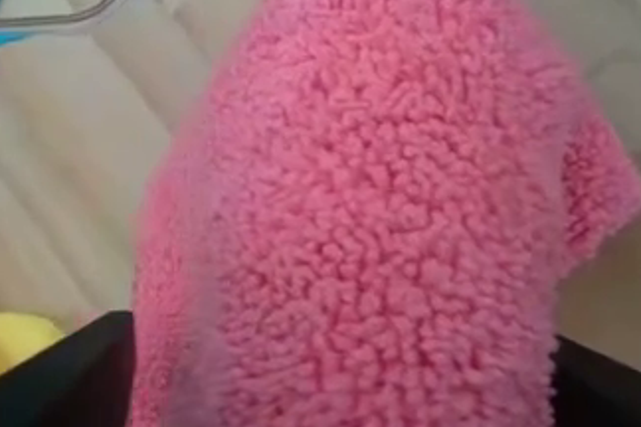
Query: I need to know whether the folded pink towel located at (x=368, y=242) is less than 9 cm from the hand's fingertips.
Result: yes
